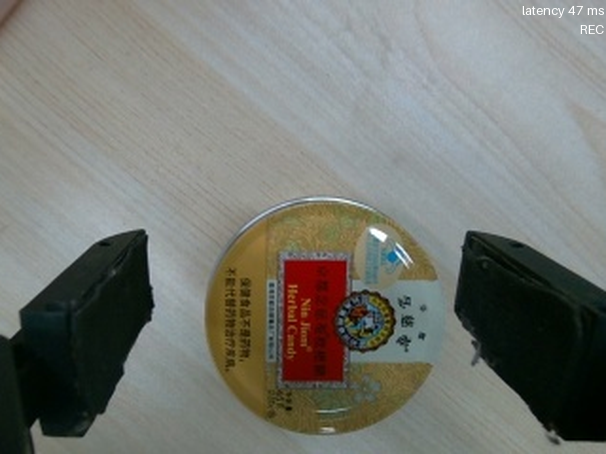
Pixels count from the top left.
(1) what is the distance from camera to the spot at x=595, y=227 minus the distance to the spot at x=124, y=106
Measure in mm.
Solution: 20mm.
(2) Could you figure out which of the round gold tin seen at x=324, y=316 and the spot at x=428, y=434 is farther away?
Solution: The spot at x=428, y=434.
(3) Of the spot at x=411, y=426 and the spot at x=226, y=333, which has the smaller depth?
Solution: The spot at x=226, y=333.
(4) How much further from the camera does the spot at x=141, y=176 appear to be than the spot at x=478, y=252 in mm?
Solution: 41mm.
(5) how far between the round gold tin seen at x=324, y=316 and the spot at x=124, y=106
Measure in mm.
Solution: 94mm.
